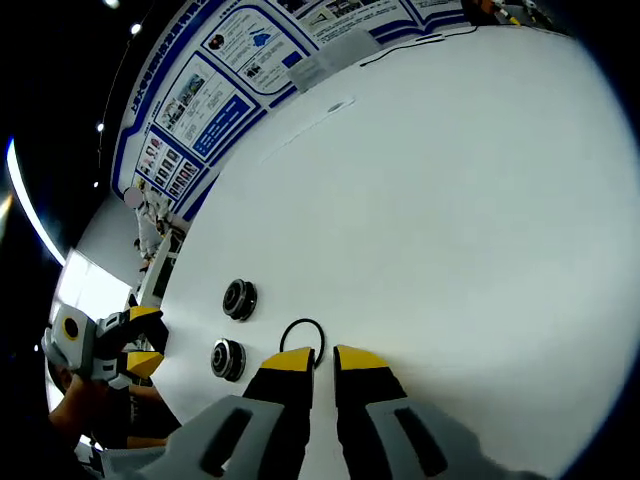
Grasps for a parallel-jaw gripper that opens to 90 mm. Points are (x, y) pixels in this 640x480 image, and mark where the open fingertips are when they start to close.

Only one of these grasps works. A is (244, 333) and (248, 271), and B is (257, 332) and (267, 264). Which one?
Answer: A

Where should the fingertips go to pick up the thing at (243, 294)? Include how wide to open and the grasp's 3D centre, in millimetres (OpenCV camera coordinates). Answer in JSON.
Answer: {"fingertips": [[232, 329], [253, 273]], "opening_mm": 66, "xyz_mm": [-88, 57, 211]}

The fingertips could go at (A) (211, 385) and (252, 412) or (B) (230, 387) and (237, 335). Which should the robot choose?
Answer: B

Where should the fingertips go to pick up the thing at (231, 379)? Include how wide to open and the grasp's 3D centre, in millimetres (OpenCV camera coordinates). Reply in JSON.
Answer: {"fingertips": [[228, 390], [236, 331]], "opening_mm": 64, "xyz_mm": [-92, 112, 175]}

